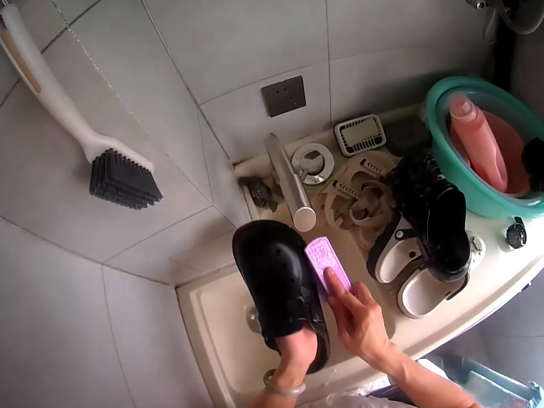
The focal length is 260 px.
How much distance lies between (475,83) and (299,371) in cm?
80.5

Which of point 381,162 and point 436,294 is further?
point 381,162

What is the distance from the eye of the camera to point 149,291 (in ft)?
1.572

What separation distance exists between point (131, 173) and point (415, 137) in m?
0.712

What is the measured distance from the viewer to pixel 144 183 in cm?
21.8

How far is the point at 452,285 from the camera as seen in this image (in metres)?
0.423

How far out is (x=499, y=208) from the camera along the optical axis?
37.5 centimetres

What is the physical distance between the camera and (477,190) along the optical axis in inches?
15.52

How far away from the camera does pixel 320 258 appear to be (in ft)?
1.188

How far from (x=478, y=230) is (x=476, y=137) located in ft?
0.794

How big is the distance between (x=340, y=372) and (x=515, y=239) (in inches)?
21.59

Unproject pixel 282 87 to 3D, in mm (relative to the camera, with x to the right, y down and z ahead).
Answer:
(15, -243, 494)

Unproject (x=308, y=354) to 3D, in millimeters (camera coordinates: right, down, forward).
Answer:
(47, 214, 315)

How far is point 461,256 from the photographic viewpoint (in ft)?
1.076

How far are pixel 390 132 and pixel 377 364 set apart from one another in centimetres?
59.6

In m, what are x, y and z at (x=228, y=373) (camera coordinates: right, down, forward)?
(-0.116, 0.387, 0.492)

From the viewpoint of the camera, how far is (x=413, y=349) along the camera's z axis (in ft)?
1.370

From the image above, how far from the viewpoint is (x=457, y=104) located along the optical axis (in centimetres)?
37.7

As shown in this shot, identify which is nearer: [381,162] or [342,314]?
[342,314]

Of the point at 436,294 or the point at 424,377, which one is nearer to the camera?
the point at 424,377

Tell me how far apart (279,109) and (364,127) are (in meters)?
0.236
